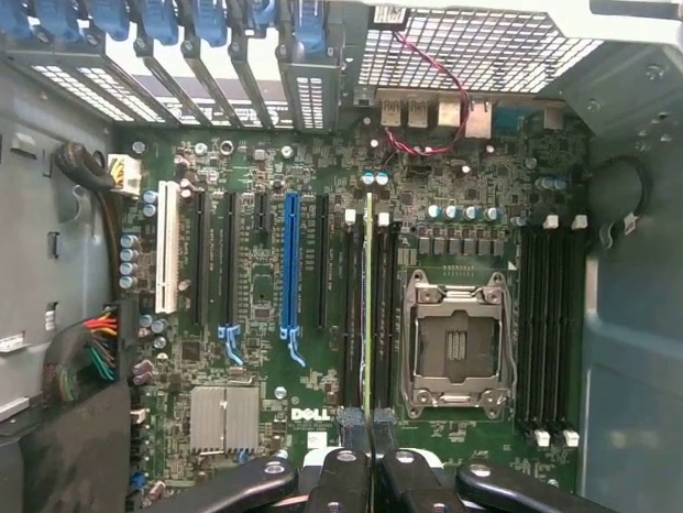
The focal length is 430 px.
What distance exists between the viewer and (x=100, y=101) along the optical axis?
0.24 m

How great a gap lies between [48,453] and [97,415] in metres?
0.04

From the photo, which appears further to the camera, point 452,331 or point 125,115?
point 452,331

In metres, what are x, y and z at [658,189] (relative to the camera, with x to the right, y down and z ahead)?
(0.178, -0.037, 0.240)

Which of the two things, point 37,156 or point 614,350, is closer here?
point 37,156

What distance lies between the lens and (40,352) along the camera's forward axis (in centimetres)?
22.3

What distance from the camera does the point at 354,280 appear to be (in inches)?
11.63

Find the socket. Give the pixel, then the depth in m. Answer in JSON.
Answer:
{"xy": [454, 344], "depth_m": 0.298}

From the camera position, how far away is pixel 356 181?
298 millimetres

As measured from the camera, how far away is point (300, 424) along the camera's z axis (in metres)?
0.30

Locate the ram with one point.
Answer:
[370, 287]

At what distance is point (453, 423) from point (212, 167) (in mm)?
243

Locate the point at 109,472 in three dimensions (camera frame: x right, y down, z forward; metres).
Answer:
(-0.132, 0.123, 0.244)

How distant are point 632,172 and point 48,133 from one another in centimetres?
33.2

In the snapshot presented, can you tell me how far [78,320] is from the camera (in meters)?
0.26

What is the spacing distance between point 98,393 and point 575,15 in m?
0.29

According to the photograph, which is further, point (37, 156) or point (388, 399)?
point (388, 399)

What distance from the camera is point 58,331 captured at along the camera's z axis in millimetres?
239

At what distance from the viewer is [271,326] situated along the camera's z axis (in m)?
0.30
